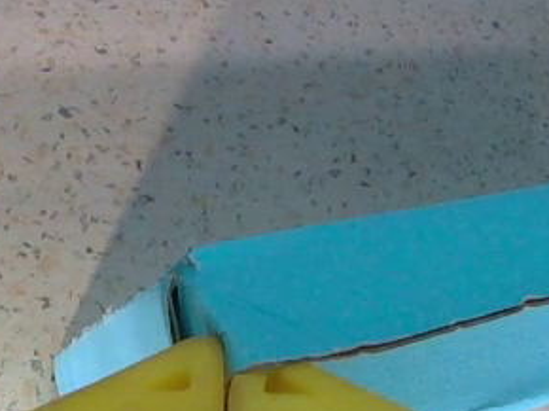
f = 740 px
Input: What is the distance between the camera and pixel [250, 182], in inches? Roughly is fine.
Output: about 10 in
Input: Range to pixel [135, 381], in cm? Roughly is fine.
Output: about 8 cm
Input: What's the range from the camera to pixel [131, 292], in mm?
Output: about 229 mm
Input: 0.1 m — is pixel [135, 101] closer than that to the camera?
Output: no
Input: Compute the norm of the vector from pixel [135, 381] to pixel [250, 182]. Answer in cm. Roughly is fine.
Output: about 18 cm
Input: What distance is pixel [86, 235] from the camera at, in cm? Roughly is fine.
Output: about 23 cm
